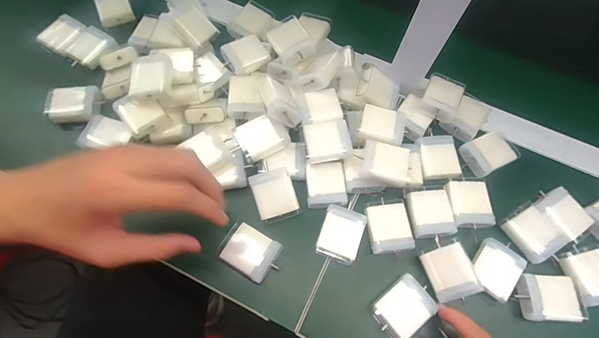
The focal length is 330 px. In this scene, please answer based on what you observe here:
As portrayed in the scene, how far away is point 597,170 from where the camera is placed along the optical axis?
39.1 cm

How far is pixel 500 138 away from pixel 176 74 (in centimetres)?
37.4

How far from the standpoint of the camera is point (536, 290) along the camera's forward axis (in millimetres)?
317

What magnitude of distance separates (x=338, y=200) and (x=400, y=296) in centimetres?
11.0

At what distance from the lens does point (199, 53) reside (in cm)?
40.1

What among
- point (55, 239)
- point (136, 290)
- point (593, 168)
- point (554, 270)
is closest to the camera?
point (55, 239)

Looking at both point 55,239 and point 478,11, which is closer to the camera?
point 55,239

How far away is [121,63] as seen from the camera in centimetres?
39.3

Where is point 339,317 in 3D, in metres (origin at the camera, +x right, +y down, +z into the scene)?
(0.039, 0.144, 0.325)

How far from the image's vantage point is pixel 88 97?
1.248 feet

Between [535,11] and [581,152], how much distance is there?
822mm

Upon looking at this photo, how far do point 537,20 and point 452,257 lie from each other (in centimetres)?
104.8

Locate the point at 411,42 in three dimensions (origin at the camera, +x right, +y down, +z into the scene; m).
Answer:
(0.119, -0.134, 0.355)

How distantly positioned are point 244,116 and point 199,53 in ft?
0.345

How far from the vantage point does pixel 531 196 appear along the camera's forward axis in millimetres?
366

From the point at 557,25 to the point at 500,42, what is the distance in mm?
147

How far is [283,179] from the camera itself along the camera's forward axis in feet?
1.114

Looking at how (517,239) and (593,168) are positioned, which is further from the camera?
(593,168)

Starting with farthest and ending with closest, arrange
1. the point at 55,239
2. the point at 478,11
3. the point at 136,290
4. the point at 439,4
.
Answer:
the point at 478,11 > the point at 136,290 > the point at 439,4 > the point at 55,239

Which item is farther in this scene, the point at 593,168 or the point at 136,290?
the point at 136,290

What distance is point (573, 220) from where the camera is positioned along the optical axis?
1.140ft

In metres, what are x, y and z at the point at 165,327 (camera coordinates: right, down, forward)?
(-0.225, 0.266, 0.563)

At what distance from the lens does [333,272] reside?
33.6cm
